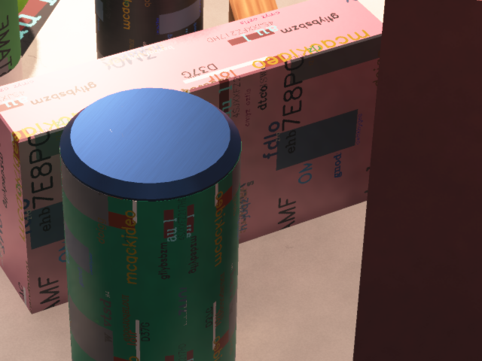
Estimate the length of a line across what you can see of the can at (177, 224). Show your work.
True size: about 6.5 cm
Edge pixels: (64, 224), (239, 224)
Size in the image = 239 - 64 = 175 px
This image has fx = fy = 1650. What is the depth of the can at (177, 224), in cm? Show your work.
Depth = focal length * true size / size in the image = 1650 * 6.5 / 175 = 61.3 cm
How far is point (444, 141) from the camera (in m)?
0.524
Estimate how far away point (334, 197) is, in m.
0.752
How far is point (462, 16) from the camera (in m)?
0.495
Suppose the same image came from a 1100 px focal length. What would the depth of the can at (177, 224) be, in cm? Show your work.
Depth = focal length * true size / size in the image = 1100 * 6.5 / 175 = 40.9 cm
